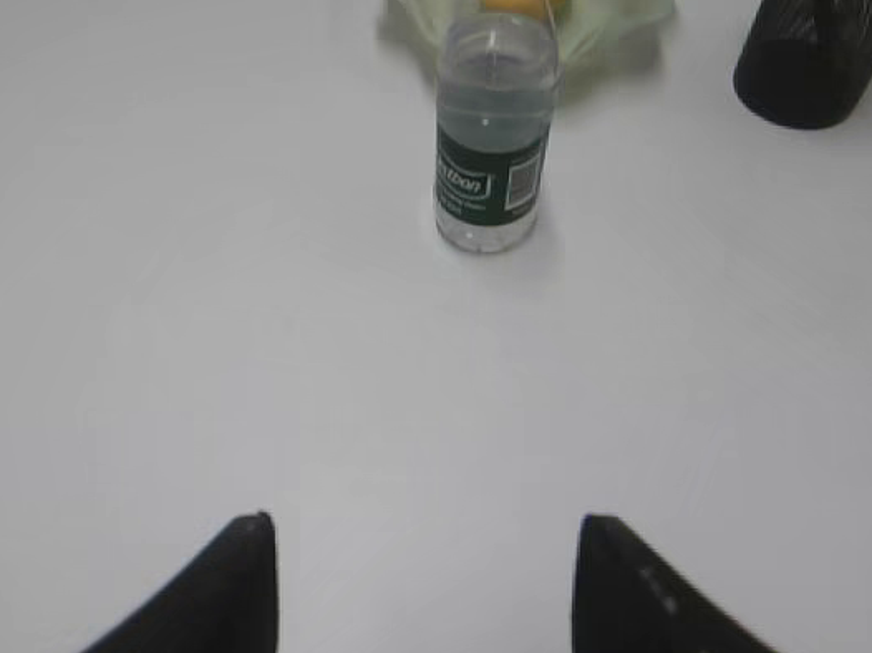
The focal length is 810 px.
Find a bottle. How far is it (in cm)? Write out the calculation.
Position in the image: (493, 136)
Edges: (436, 118), (550, 121)
Size in the image = sqrt((550 - 436)**2 + (121 - 118)**2) = 114 px
Actual size ~ 5.5 cm
Distance = focal length * actual size / size in the image = 810 * 5.5 / 114 = 39.1 cm
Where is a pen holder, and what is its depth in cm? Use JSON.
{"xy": [814, 52], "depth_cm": 47.5}
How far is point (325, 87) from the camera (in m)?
0.54
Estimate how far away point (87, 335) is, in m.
0.43
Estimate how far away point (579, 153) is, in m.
0.50
